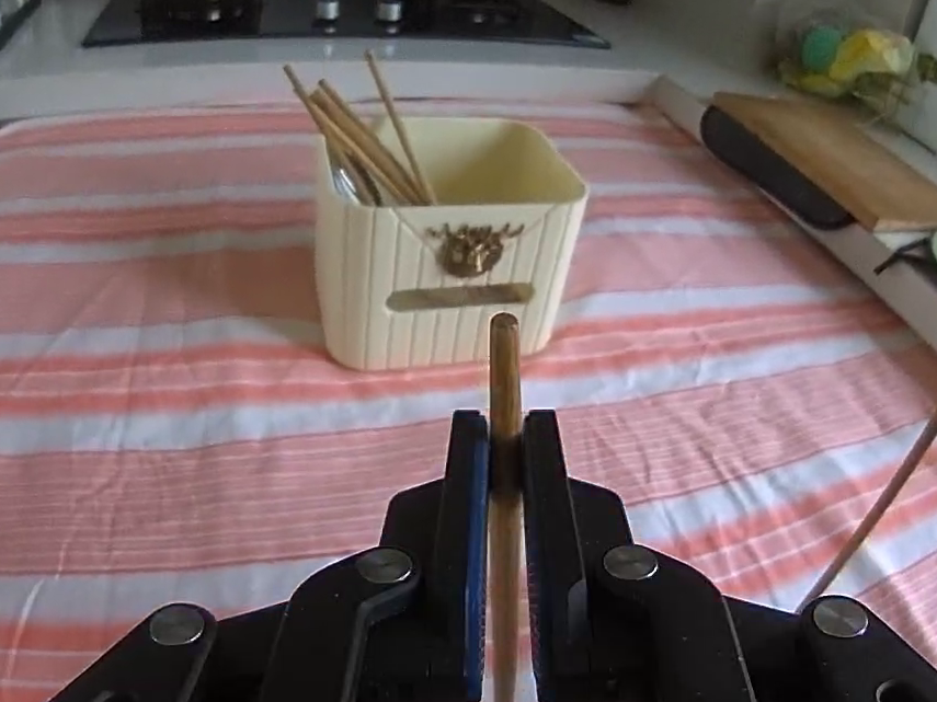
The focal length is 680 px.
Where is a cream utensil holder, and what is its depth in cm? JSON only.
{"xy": [414, 282], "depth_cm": 40.6}
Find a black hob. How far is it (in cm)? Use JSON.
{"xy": [171, 0], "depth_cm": 84.0}
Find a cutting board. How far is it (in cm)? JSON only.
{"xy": [822, 138], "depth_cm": 76.9}
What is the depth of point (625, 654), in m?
0.064
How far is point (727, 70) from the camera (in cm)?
102.0
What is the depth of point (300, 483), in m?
0.352
